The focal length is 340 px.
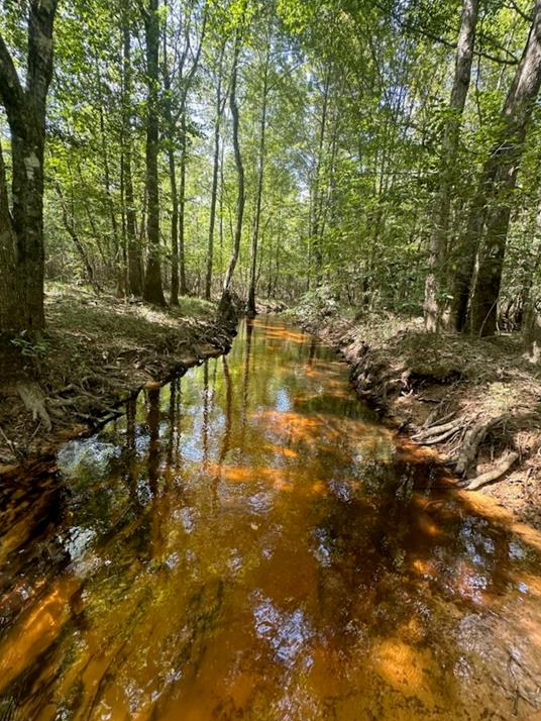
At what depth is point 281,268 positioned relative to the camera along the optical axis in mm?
34356

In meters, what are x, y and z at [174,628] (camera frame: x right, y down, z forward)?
(-0.71, 1.98, 2.54)

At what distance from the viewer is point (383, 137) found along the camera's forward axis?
655 cm

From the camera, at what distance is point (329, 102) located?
17.9 m

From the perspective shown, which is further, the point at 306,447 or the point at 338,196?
the point at 338,196

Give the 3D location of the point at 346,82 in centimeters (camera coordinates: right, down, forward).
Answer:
(329, -1199, 1488)

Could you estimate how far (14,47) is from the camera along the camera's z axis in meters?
7.20

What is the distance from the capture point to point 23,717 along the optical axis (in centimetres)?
196

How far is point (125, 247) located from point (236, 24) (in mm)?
8634

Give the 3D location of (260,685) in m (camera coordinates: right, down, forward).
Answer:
(-0.06, 2.08, 2.20)

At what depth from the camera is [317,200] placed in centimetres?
1930

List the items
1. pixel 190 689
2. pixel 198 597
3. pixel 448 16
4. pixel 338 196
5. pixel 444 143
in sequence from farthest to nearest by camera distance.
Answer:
pixel 338 196 → pixel 448 16 → pixel 444 143 → pixel 198 597 → pixel 190 689

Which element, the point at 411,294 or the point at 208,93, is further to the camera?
the point at 208,93

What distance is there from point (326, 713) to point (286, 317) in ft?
77.3

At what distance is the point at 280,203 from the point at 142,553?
1866cm

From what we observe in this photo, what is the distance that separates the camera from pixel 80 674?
2.19m

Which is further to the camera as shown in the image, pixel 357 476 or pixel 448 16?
pixel 448 16

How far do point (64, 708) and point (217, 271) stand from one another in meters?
31.3

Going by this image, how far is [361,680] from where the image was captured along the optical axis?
2250 mm

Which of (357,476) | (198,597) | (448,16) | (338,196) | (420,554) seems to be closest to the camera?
(198,597)

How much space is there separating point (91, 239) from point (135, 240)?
3311 millimetres

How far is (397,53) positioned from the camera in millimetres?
13090

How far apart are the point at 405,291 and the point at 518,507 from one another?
8.77 m
